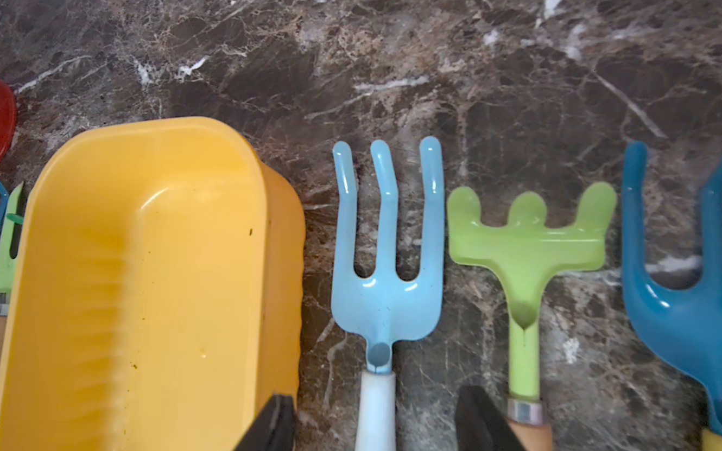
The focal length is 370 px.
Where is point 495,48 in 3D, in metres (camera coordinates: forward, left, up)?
(0.206, -0.078, 0.096)

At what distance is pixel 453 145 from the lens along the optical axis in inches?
8.19

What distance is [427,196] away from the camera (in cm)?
20.5

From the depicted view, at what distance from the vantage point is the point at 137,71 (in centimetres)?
29.8

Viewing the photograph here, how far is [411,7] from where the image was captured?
225 mm

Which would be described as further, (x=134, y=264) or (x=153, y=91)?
(x=153, y=91)

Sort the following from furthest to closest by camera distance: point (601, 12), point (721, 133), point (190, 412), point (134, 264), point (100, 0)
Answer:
point (100, 0) → point (134, 264) → point (190, 412) → point (601, 12) → point (721, 133)

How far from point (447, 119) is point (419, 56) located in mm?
43

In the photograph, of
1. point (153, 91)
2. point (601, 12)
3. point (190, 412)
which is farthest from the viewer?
point (153, 91)

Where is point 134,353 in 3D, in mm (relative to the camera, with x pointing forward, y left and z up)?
(255, 154, -81)

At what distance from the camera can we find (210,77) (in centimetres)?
27.2

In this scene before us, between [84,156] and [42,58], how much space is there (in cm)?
21.6

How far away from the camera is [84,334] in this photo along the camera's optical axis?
23.5cm

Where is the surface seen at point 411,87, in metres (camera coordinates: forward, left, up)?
(0.220, -0.031, 0.079)

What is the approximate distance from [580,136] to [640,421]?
0.128 metres

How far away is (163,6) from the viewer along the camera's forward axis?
0.297 metres

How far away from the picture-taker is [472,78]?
20.8 centimetres

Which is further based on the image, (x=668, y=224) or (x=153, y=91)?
(x=153, y=91)

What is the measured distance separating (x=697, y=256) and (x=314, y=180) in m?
0.201

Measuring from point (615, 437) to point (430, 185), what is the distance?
14.0 centimetres

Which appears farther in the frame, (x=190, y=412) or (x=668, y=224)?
(x=190, y=412)

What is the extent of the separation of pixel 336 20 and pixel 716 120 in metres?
0.216

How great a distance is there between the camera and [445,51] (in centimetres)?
21.5
